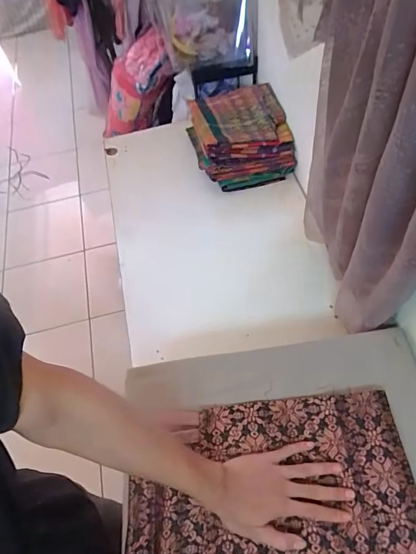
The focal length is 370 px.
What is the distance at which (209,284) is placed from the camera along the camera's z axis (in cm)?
105.1

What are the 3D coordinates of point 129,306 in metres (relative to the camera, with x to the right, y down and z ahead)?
(-0.217, 0.087, 1.049)

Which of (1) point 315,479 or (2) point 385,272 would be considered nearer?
(1) point 315,479

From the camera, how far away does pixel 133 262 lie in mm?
1119

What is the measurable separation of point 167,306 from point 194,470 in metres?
0.627

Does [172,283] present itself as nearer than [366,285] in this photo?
No

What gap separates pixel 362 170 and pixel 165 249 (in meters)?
0.660

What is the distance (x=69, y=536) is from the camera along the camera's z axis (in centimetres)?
45.3

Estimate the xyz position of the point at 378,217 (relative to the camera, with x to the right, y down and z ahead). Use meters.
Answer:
(0.250, -0.086, 0.543)

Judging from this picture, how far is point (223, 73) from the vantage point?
1201 mm

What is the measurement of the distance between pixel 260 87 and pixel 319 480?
1.092m

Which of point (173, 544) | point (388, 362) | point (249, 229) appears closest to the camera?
point (173, 544)

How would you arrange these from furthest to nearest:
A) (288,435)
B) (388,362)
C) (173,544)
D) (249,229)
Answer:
(249,229) → (388,362) → (288,435) → (173,544)

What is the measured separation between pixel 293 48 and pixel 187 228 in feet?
1.911

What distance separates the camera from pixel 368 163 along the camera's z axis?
1.823ft

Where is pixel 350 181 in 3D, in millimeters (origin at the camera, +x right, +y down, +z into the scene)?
(232, -153, 612)

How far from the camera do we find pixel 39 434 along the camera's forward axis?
0.353 metres

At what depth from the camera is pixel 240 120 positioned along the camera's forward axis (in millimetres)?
1100

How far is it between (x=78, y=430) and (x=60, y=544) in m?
0.196

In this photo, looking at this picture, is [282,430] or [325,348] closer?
[282,430]

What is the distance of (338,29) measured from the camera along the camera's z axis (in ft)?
1.785

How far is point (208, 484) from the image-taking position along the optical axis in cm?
45.4

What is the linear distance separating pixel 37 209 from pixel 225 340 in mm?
2181
